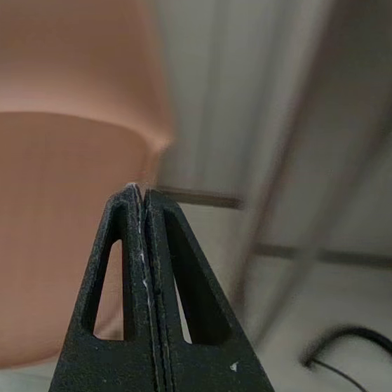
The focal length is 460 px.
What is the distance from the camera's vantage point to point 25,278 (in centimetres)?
48.8

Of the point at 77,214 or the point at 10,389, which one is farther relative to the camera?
the point at 10,389

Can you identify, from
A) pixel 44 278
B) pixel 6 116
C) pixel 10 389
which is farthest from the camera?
pixel 10 389

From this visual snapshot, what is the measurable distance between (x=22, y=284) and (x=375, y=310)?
0.751 meters

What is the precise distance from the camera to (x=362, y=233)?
3.241 ft

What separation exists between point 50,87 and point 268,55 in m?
0.340

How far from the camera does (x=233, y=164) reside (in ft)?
3.225

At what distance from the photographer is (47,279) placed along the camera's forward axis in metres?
0.490

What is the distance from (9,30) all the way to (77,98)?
0.413 ft

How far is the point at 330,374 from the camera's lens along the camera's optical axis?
3.009 ft

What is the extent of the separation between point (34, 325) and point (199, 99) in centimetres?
51.0

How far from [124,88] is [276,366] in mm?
623

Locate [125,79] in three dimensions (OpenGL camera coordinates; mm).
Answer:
(-95, 155, -608)

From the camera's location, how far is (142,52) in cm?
58.2

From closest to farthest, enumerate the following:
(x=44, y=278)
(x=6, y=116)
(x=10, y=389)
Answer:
(x=44, y=278) → (x=6, y=116) → (x=10, y=389)

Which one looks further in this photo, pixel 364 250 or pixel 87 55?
pixel 364 250

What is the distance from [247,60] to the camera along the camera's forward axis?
2.470ft

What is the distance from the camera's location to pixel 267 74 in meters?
0.781

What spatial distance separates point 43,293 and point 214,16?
0.462 metres

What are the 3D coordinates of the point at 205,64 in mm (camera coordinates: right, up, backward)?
(11, 211, -763)

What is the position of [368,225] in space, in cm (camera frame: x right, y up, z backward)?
(32.4, -5.8, -96.3)

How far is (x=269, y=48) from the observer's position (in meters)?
0.735

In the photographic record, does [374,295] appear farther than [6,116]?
Yes
